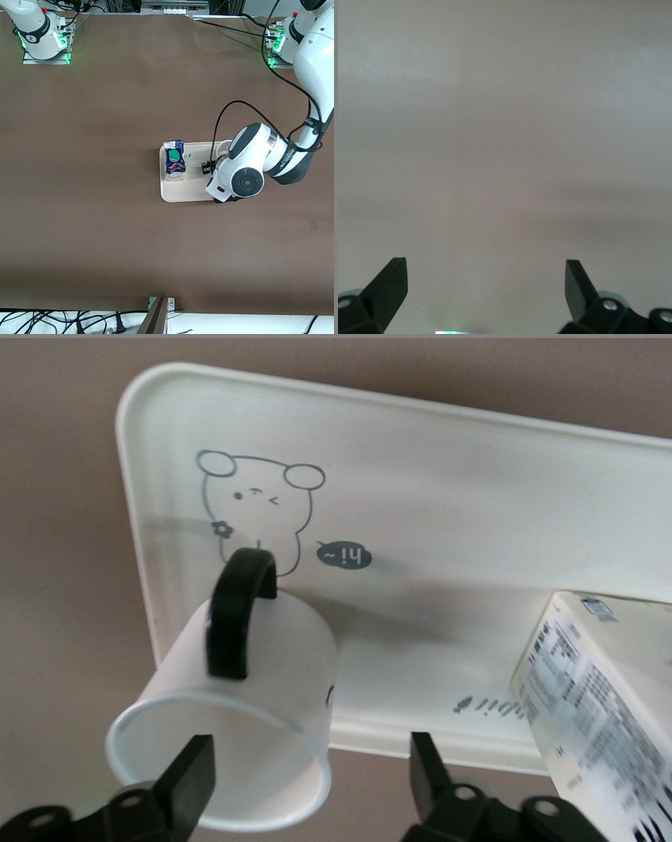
Question: In gripper coordinates, how is the white cup @ [257, 674] offset from the fingertips? [centimeters] No need to be exact. Leave out the unit. Count right and up and forward as positive.
Answer: [-2, 3, 0]

Question: What's the left-right separation from the fingertips to the tray @ [441, 476]? [centimeters] No need to be exact. Leave out the unit. Positive means right.
Answer: 6

Question: Going 5 centimeters along the direction the fingers point: short of the tray @ [441, 476] still?
Answer: no

Question: Along the gripper frame's vertical axis, how far is the tray @ [441, 476] from where the gripper points? [centimeters] No need to be exact. Leave out the unit. Count up as positive.
Answer: 11

